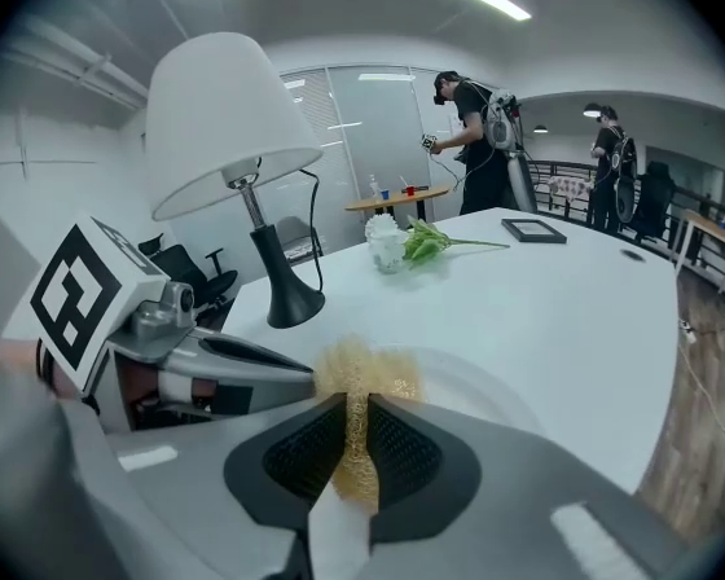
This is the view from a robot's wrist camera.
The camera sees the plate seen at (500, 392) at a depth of 0.12 m.
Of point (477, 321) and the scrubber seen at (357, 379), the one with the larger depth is point (477, 321).
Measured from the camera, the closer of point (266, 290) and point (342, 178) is point (266, 290).
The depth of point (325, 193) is 2.00 m.
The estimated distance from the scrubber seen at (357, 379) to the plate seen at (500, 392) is 0.11 m.
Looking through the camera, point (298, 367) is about 0.14 m away.
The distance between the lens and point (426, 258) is 0.33 m.
